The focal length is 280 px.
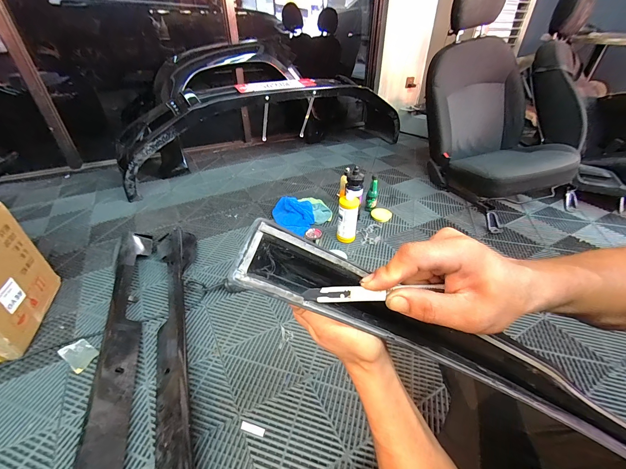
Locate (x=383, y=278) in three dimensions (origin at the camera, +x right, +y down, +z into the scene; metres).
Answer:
(0.054, 0.034, 0.215)

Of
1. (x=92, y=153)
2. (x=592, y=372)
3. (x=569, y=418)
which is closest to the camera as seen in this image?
(x=569, y=418)

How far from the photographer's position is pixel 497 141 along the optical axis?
1.552 meters

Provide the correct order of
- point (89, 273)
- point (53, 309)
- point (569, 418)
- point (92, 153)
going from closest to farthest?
point (569, 418)
point (53, 309)
point (89, 273)
point (92, 153)

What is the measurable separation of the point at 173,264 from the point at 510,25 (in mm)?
2685

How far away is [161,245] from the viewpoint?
1.186 m

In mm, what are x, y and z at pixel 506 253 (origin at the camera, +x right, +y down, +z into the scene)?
(847, 82, 1236)

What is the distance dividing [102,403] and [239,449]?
0.350 m

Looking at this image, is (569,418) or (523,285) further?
(569,418)

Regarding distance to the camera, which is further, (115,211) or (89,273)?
(115,211)

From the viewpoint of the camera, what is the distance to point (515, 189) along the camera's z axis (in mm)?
1235

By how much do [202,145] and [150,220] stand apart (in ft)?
2.994

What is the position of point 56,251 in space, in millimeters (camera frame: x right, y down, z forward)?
(-1080, 73, 1186)

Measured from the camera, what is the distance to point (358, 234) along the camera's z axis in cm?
128.4

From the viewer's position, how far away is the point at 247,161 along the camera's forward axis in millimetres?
1956

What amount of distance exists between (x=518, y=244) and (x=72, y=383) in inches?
65.51

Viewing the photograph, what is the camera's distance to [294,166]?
1.851 m

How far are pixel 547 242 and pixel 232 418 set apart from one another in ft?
4.608

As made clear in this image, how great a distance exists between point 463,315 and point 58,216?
73.71 inches

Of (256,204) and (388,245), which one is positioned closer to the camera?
(388,245)

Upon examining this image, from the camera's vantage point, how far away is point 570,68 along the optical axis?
52.83 inches

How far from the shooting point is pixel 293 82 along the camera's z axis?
1710mm

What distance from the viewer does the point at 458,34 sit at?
4.459 ft
